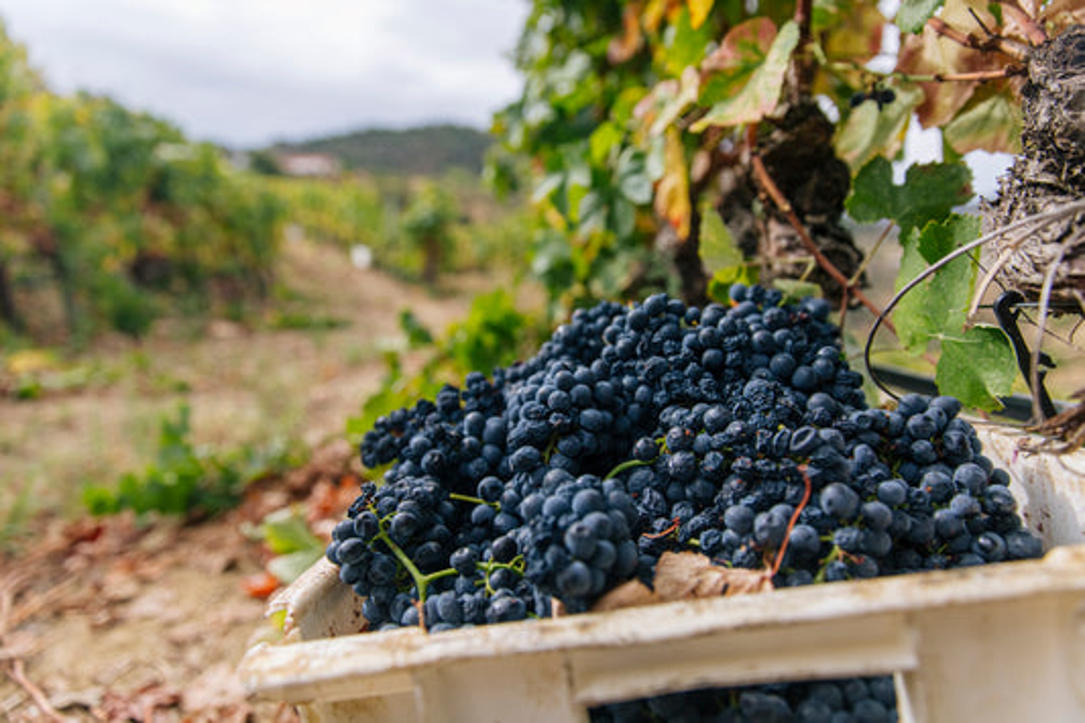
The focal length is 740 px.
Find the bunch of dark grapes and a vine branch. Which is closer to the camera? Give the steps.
Bunch of dark grapes: at (581, 540), depth: about 29.1 cm
Vine branch: at (803, 229), depth: about 52.3 cm
Compare the depths: 29.1 < 52.3
Closer: bunch of dark grapes
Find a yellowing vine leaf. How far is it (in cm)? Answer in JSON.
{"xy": [756, 82], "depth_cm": 50.3}
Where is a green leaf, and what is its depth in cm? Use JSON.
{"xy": [939, 288], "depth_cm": 40.3}
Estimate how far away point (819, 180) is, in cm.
56.8
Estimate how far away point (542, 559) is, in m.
0.300
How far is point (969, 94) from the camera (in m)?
0.477
